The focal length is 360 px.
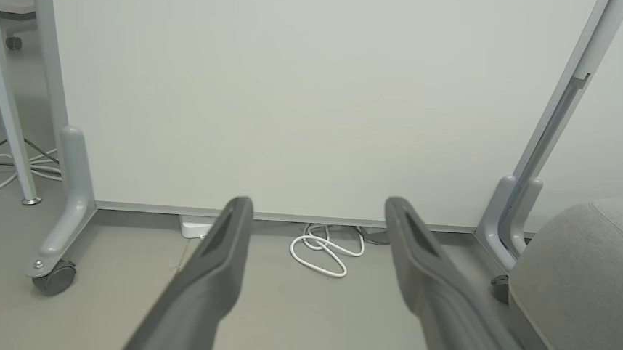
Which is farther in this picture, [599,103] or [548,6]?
[599,103]

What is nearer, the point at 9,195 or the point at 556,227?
the point at 556,227

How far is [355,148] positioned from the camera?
763 millimetres

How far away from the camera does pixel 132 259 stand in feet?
2.458

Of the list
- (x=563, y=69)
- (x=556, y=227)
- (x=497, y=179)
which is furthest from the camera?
(x=497, y=179)

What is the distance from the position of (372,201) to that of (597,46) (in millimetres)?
573

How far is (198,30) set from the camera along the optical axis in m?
0.625

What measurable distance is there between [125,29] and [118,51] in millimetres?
42

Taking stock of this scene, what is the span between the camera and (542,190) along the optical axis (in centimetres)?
87.1

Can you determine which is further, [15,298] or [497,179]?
[497,179]

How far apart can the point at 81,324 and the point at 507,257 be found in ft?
2.928

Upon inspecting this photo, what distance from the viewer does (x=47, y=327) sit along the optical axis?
0.592 m

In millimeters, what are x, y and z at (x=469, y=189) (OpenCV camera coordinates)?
(387, 34, 845)

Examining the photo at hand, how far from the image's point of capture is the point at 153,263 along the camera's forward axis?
2.461ft

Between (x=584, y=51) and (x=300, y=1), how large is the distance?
0.592m

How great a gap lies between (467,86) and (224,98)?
488 mm

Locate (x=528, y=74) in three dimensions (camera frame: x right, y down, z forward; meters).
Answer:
(0.453, -0.210, 0.710)

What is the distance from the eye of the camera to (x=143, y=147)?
725 millimetres

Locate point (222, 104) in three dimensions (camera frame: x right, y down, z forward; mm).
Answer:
(-169, -135, 693)

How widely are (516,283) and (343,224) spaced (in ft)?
1.287

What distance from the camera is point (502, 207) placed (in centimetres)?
87.5

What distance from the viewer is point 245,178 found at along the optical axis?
2.564 feet

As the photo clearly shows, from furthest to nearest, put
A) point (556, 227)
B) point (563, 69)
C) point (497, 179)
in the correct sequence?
point (497, 179) > point (563, 69) > point (556, 227)
